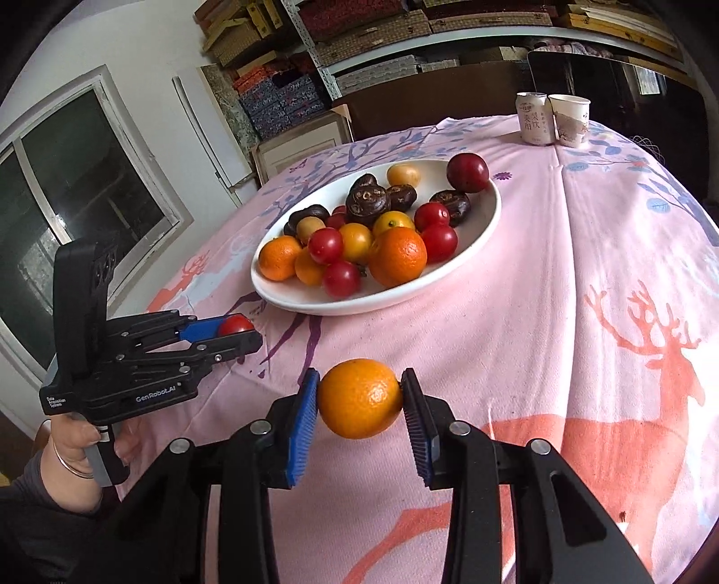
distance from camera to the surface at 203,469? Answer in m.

0.062 metres

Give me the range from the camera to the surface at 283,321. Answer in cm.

24.6 centimetres

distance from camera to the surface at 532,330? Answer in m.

0.148 metres

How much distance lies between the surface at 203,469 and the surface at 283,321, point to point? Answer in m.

0.189 metres

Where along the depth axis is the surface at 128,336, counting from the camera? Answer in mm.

153 millimetres

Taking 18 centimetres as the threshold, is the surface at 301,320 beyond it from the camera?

yes

